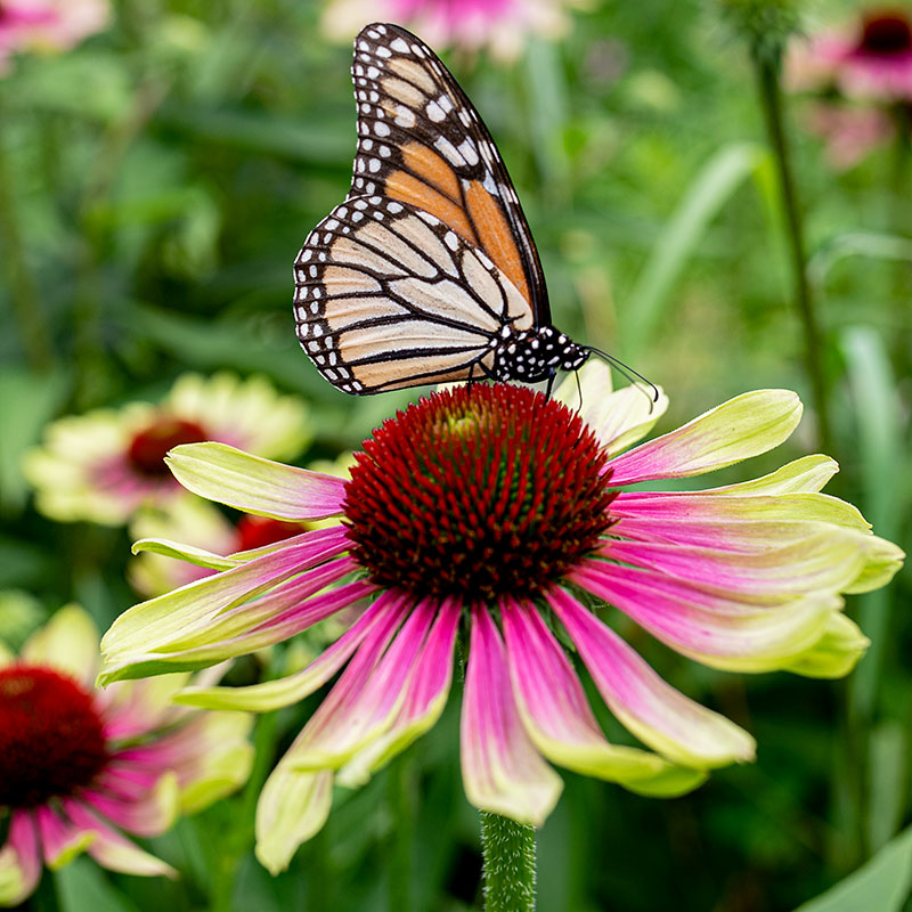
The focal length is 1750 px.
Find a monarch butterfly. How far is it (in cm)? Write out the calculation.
Location: (424, 242)
Edges: (390, 26), (445, 379)
Size in the image = sqrt((445 - 390)**2 + (379 - 26)**2) = 357 px
Physical size ~ 5.5 cm
Depth = focal length * physical size / size in the image = 1750 * 5.5 / 357 = 27.0 cm
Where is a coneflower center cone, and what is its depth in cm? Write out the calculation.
Location: (477, 495)
Edges: (347, 518), (607, 472)
Size in the image = sqrt((607 - 347)**2 + (518 - 472)**2) = 264 px
Physical size ~ 3.4 cm
Depth = focal length * physical size / size in the image = 1750 * 3.4 / 264 = 22.5 cm
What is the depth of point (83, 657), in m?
0.302
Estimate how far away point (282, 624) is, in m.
0.221
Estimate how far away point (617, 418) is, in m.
0.256
